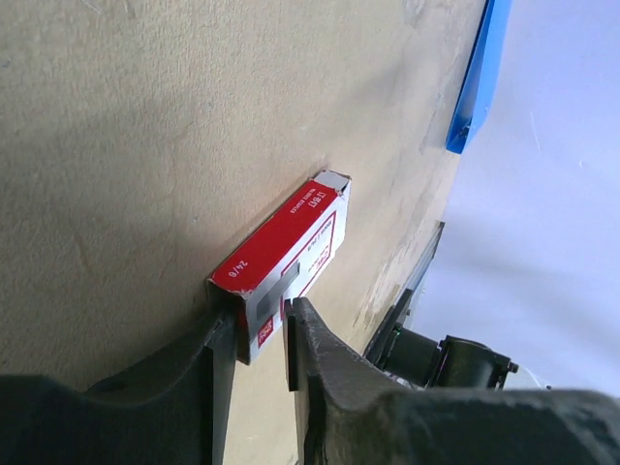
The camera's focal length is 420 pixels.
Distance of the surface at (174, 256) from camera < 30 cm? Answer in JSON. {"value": true}
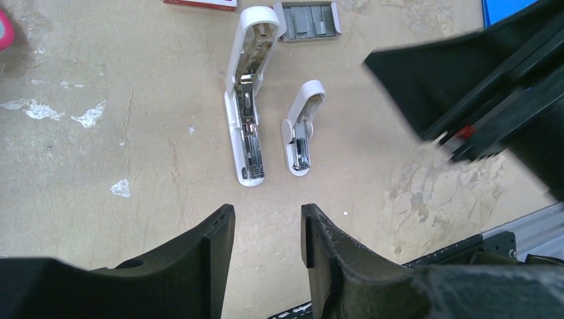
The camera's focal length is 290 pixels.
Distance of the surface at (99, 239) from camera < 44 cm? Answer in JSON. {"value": true}
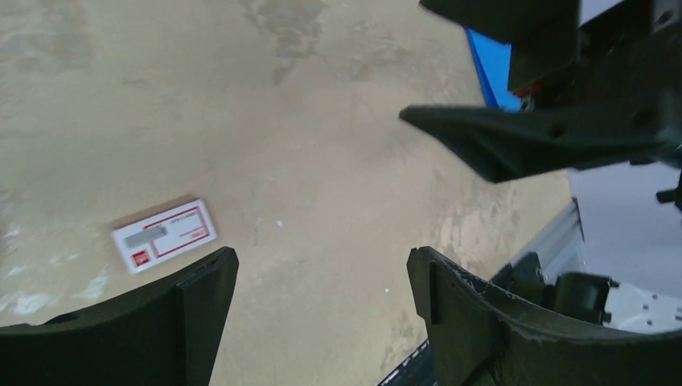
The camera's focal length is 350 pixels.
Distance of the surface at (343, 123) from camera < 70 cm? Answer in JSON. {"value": true}
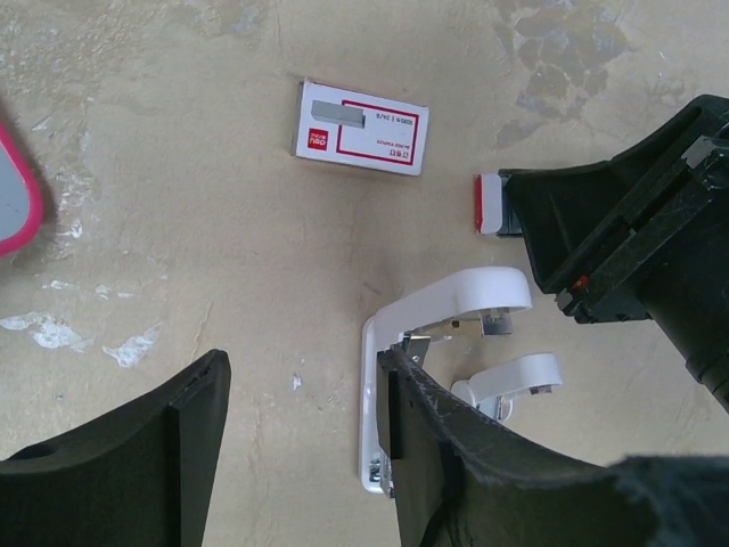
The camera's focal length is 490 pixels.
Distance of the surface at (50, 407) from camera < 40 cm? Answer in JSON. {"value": true}
